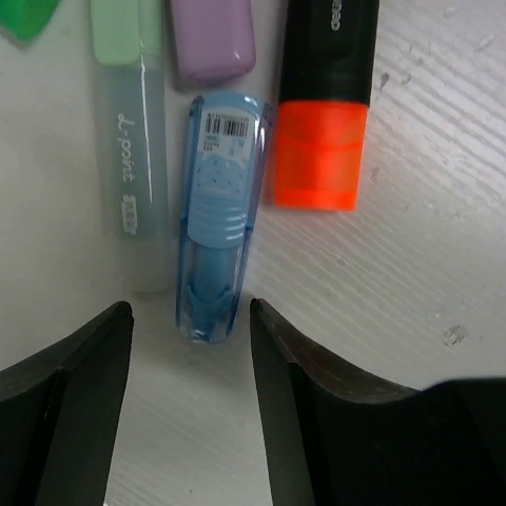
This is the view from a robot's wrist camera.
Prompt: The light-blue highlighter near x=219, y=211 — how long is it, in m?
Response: 0.083

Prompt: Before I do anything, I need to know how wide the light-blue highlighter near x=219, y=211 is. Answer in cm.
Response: 2.5

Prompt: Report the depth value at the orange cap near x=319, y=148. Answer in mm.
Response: 125

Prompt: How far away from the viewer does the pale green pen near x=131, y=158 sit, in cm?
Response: 13.6

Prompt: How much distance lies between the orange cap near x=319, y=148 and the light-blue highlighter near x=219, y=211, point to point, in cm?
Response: 3.6

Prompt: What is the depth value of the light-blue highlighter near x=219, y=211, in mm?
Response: 132

